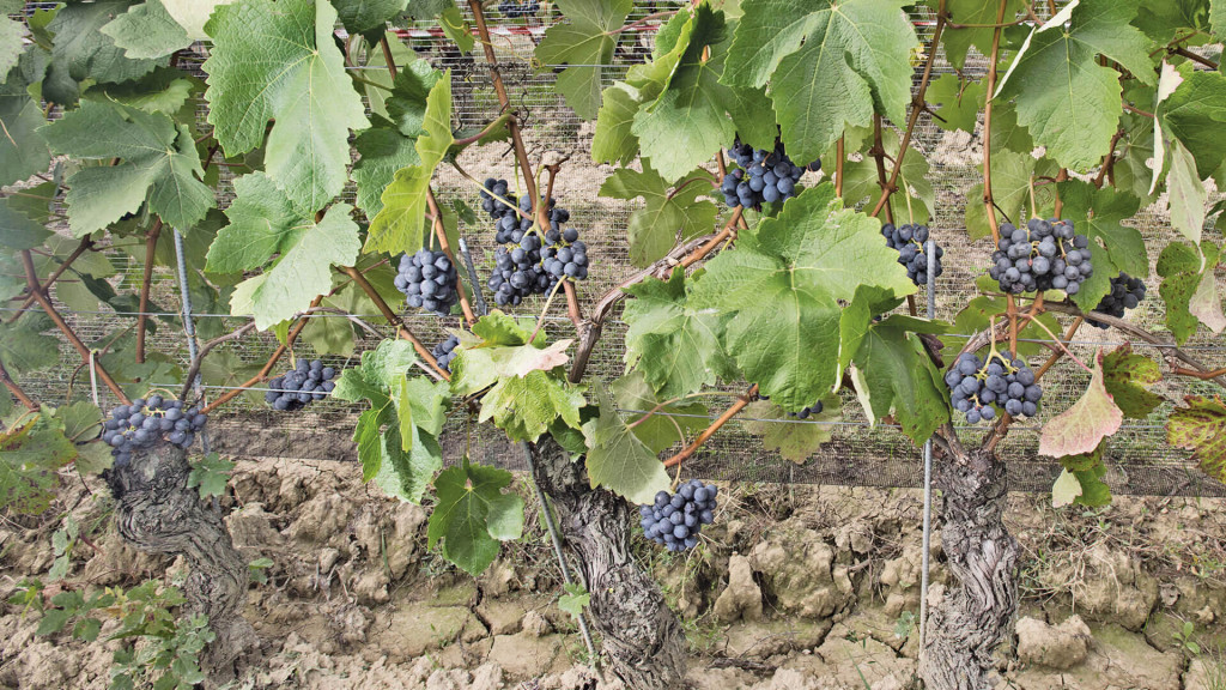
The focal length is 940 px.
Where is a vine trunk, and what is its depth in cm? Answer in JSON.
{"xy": [613, 574], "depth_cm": 99.2}
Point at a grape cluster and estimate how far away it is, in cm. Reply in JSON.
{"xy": [529, 247], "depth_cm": 83.6}
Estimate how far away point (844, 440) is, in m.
1.463
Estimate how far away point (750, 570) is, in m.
1.267
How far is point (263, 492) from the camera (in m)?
1.464
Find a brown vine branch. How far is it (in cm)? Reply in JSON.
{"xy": [66, 328], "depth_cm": 105.2}
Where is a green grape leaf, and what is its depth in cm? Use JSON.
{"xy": [797, 291], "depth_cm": 71.6}
